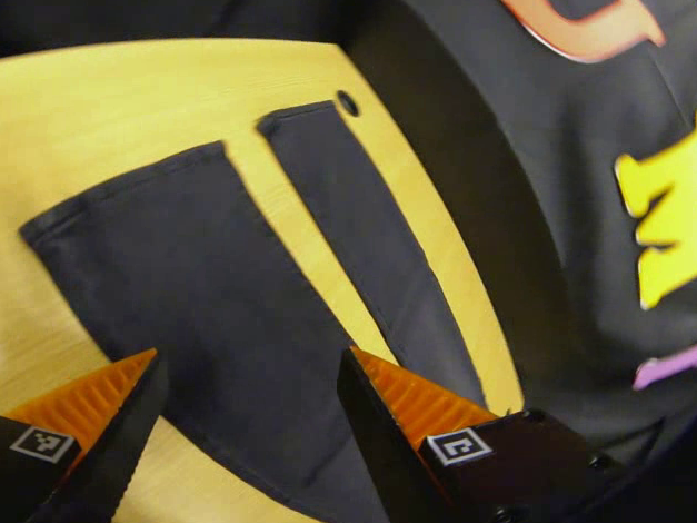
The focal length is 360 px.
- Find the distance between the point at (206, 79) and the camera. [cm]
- 29.8 cm
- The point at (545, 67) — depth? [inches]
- 17.5 in
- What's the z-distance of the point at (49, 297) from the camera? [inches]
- 5.9 in
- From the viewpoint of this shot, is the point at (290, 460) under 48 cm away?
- yes
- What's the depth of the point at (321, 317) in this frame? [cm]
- 32.1 cm
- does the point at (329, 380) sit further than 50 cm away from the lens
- no
